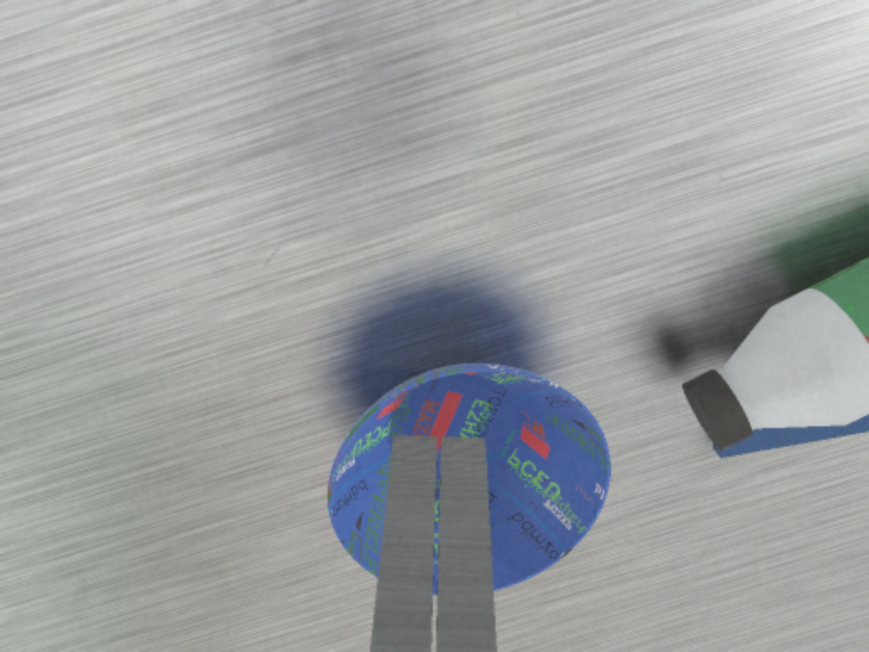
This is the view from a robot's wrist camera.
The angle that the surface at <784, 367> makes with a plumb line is 36°.
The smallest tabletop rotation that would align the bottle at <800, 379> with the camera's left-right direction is 28°.
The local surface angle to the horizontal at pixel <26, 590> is 0°.
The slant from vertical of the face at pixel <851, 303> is 18°.
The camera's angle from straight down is 28°.
